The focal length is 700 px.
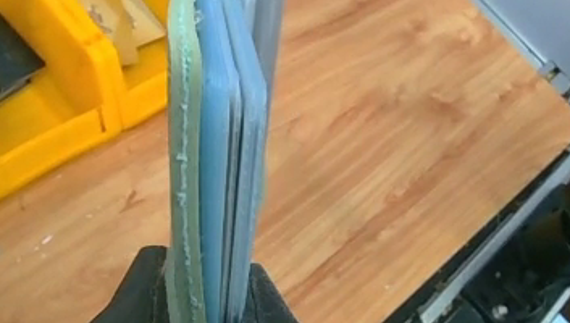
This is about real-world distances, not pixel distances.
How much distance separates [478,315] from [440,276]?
47 mm

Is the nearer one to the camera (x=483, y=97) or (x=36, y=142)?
(x=36, y=142)

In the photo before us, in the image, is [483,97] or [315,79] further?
[483,97]

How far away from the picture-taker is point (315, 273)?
58.6 centimetres

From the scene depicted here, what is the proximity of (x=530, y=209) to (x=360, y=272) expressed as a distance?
216 mm

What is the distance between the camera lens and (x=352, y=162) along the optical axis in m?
0.660

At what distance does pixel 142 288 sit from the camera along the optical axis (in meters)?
0.115

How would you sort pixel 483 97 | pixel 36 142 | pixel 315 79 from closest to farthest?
pixel 36 142 → pixel 315 79 → pixel 483 97

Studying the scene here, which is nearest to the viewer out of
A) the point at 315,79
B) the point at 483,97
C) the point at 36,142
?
the point at 36,142

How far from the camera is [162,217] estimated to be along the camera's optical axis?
21.83 inches

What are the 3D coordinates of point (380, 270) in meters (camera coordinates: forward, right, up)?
(0.613, 0.081, -0.095)

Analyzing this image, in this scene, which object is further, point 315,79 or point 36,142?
point 315,79

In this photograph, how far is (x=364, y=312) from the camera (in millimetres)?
587

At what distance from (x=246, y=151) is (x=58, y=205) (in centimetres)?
46.6

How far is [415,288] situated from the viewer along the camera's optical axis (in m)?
0.620

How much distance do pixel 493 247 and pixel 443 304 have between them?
88 millimetres

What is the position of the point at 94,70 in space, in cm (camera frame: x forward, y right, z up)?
(51.1, -14.3, 6.8)

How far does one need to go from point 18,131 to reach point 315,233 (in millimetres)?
261

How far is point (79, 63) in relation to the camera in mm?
519

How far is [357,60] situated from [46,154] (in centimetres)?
35.1

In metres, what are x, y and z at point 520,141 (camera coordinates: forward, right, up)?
(0.766, 0.247, 0.021)

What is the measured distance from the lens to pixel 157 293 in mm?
115

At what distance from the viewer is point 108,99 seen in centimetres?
52.4
